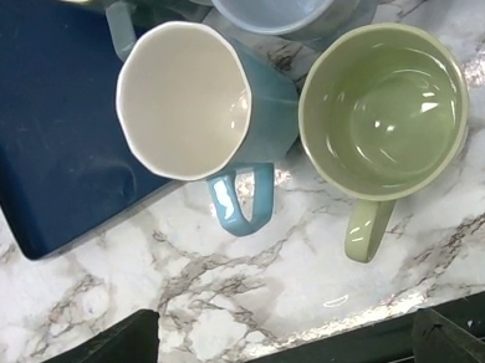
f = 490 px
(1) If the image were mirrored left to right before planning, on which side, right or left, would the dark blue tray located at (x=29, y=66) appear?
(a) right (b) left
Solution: a
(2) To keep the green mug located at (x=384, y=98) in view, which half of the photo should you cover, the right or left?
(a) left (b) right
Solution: a
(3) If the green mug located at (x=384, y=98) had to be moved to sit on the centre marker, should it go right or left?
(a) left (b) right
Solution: a
